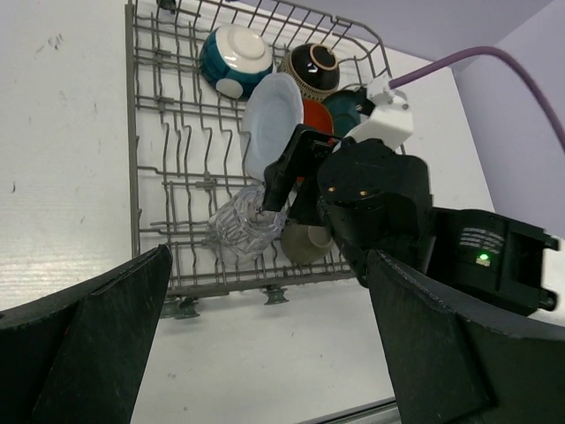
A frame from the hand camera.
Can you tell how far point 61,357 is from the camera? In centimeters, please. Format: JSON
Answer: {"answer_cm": 7.7}
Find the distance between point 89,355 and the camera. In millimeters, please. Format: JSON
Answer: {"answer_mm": 88}
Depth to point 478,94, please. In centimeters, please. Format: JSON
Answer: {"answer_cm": 86.5}
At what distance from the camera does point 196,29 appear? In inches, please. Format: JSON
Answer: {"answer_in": 22.1}
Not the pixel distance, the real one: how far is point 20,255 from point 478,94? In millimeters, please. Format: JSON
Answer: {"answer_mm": 988}
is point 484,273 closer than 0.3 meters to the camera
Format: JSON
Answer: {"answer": true}
